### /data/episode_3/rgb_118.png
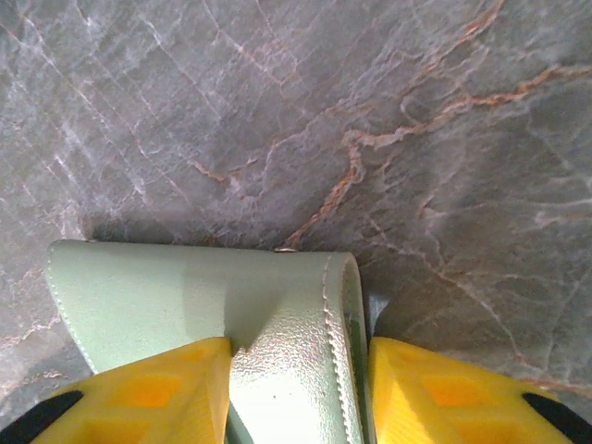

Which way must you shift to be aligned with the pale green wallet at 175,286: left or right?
left
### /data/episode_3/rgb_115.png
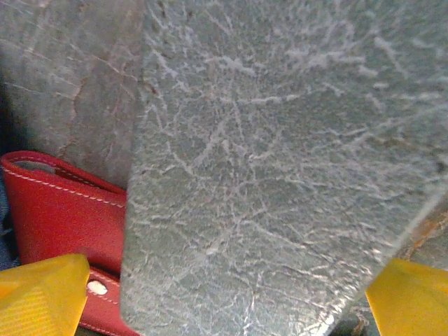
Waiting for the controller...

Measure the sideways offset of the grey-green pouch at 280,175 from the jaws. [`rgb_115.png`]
right 1.1 centimetres
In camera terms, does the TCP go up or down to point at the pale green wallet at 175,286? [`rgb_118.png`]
up
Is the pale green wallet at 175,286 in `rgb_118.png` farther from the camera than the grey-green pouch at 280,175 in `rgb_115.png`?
yes
